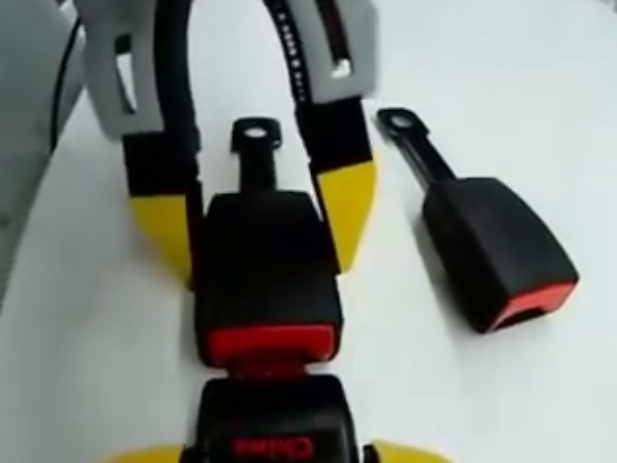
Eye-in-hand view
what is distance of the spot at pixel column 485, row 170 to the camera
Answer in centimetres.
23.4 centimetres
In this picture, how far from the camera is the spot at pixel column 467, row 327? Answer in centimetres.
16.6 centimetres
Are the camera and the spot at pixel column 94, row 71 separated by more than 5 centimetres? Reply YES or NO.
YES
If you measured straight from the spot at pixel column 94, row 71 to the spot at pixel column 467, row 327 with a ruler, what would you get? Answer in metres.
0.174 metres
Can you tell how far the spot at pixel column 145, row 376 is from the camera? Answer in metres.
0.140 metres
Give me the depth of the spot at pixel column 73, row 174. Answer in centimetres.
20.6 centimetres
